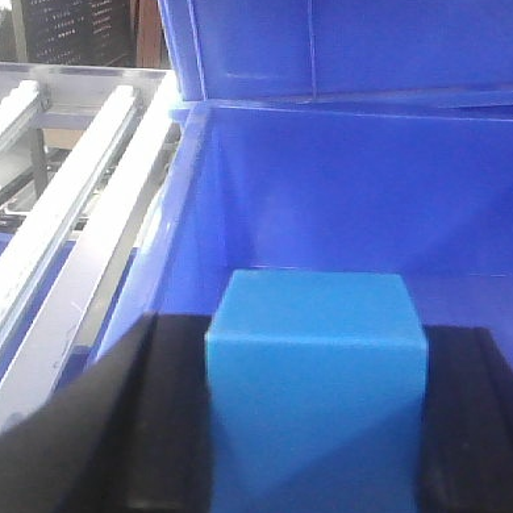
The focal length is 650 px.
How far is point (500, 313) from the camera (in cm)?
60.8
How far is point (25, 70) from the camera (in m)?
1.072
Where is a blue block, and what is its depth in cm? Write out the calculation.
Pixel: (316, 355)
Endpoints: (212, 399), (421, 399)
Size in pixels = 421 - 212 = 209 px
True size ≈ 3.2 cm
Distance from the camera = focal length × true size / size in pixels = 650 × 3.2 / 209 = 10.0 cm
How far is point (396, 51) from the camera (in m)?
0.572
